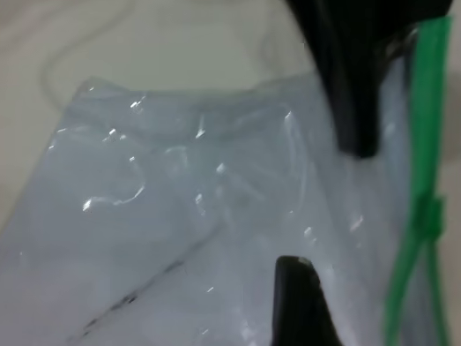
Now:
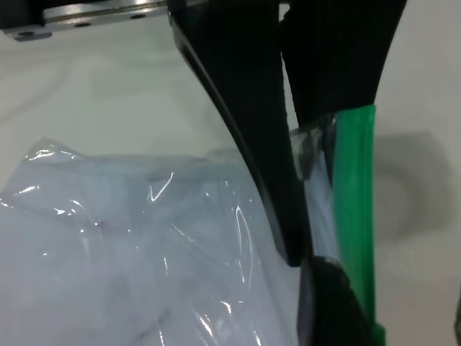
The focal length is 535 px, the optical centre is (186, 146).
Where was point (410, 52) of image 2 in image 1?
[460, 32]
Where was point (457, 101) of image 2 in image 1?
out of view
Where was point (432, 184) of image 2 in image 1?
out of view
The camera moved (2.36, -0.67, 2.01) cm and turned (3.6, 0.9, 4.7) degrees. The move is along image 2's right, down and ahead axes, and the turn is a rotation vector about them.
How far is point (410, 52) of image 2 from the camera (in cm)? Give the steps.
In image 1: (460, 32)
Lens distortion: small
Corrected for the turn = (460, 32) rotated by (-3.6, -0.9, -4.7) degrees = (437, 46)
Disparity in x = 437 - 410 = 27 px
Pixels from centre = 437 - 186 = 251 px
Depth = (focal length × move right - pixels from centre × move ahead) / disparity = (535 × 2.36 - 251 × 2.01) / 27 = (1262.6 - 504.51) / 27 = 758.09 / 27 = 28.1 cm
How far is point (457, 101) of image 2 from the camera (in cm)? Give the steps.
In image 1: out of view, so can't triangulate
Estimated depth ≈ 26.5 cm
